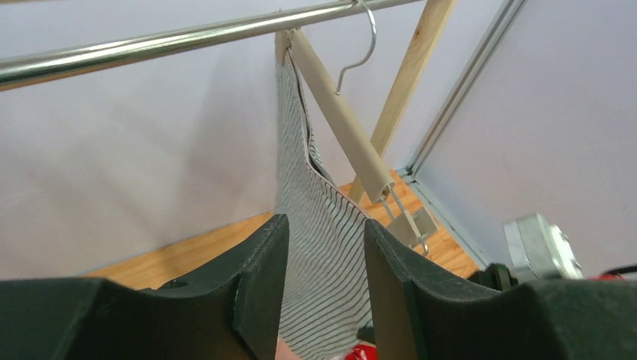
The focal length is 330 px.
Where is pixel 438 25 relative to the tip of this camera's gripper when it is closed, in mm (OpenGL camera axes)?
(111, 171, -161)

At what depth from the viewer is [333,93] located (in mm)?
272

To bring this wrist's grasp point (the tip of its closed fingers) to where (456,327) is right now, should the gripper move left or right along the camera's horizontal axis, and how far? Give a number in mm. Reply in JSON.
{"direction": "right", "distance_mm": 21}

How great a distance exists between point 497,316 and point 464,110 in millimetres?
865

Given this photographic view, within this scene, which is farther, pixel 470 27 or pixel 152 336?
pixel 470 27

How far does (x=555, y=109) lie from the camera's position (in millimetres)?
647

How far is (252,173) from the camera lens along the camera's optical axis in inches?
25.05

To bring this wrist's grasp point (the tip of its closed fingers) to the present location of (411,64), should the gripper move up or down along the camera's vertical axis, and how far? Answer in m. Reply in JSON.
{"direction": "up", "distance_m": 0.147}

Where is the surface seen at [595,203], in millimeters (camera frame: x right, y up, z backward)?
(536, -40, -634)

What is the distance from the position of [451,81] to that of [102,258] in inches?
32.58

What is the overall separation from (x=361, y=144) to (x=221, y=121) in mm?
323

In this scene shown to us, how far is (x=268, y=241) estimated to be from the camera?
0.114 metres

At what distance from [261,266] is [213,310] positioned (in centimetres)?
3.8

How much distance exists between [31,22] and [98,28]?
5.1 cm

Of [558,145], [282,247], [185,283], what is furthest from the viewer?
[558,145]

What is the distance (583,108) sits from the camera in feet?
1.990

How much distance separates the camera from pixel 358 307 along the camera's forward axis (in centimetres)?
27.8

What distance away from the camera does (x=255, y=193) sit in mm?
693

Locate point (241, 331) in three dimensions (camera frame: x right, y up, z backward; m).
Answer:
(-0.020, -0.036, -0.079)

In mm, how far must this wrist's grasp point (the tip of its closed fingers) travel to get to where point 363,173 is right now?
107

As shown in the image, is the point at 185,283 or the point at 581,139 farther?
the point at 581,139

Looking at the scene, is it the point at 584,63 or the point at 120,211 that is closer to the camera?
the point at 120,211

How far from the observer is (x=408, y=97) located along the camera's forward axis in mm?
374

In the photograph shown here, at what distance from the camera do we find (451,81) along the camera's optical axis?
2.525 ft

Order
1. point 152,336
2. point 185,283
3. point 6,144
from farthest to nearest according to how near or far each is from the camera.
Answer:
1. point 6,144
2. point 185,283
3. point 152,336

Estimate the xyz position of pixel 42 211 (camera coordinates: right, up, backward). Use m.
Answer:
(-0.398, -0.039, -0.452)

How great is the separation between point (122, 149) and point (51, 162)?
0.079 m
